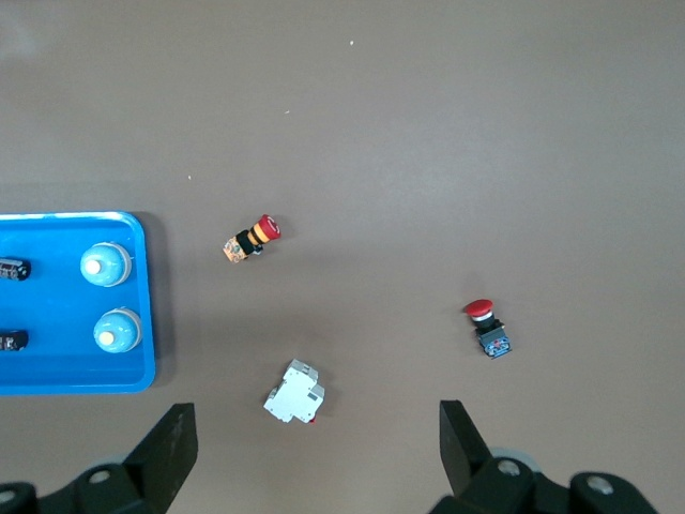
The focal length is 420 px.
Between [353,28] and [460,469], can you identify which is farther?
[353,28]

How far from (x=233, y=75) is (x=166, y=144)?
0.445 ft

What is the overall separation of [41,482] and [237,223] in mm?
522

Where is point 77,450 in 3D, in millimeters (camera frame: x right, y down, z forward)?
(-419, 300, 643)

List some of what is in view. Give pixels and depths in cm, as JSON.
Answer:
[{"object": "white breaker", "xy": [294, 394], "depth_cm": 58.3}]

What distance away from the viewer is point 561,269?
587 millimetres

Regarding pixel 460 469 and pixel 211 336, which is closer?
pixel 460 469

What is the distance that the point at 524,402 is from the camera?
0.612m

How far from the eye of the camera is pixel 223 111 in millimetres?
577

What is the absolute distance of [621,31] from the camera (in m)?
0.548

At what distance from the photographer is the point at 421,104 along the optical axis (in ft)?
1.862

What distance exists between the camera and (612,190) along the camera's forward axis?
57.2cm

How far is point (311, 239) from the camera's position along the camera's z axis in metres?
0.594

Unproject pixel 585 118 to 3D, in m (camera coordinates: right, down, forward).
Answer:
(0.330, -0.192, 0.563)

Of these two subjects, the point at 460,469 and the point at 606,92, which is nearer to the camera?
the point at 460,469

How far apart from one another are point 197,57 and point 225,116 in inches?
3.46

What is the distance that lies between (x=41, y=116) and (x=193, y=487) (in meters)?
0.599

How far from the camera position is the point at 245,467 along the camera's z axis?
638 millimetres
